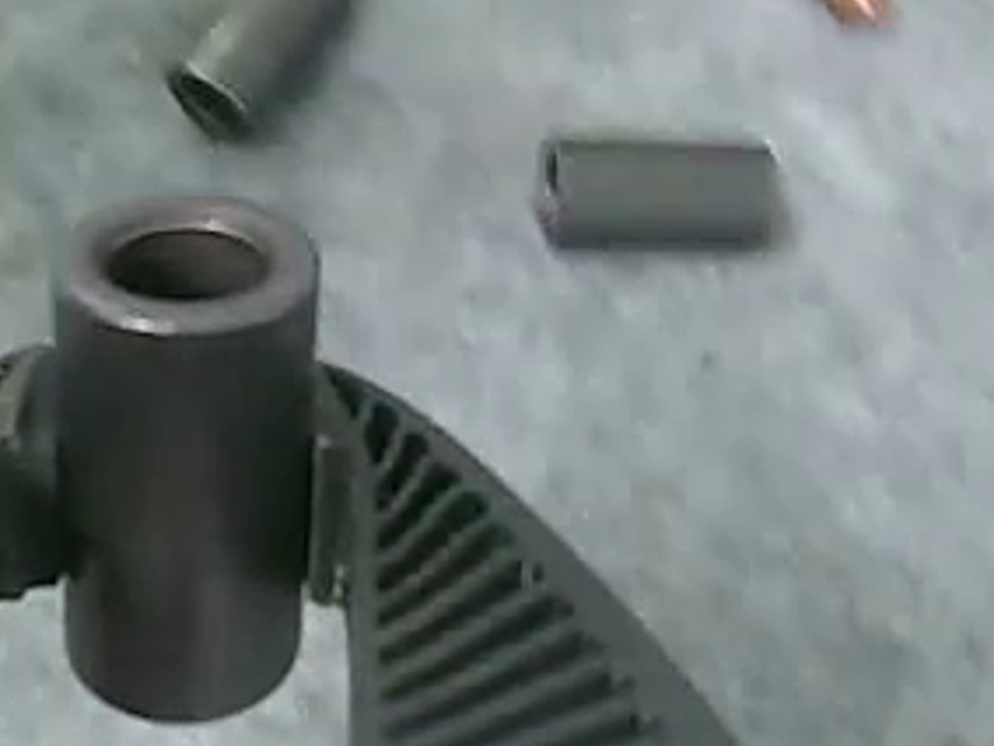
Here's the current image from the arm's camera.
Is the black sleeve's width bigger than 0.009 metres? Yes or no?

yes

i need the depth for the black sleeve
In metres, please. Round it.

0.11 metres

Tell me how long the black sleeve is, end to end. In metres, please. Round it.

0.04 metres

